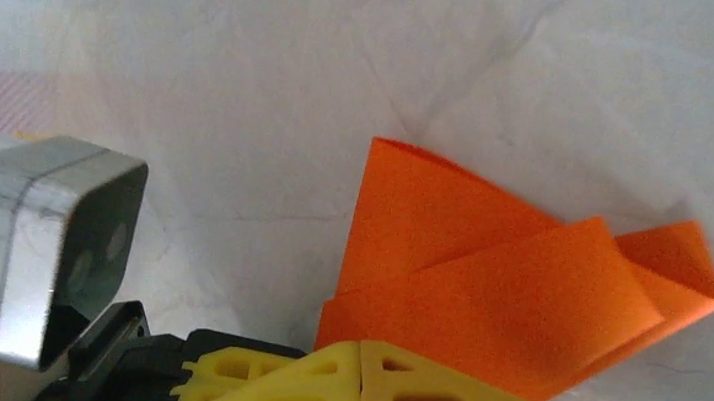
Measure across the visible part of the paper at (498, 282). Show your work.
True size ≈ 8.4 cm
Endpoints: (348, 241), (675, 331)
Size in the image = √((675 − 348)² + (331 − 241)²) = 339 px
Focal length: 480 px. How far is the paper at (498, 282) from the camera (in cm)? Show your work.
Distance = focal length × true size ÷ size in the image = 480 × 8.4 ÷ 339 = 11.9 cm
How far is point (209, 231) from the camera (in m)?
0.213
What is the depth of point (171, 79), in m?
0.221
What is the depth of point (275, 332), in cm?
18.4
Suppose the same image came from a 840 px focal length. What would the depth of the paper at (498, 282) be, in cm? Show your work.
Distance = focal length × true size ÷ size in the image = 840 × 8.4 ÷ 339 = 20.8 cm
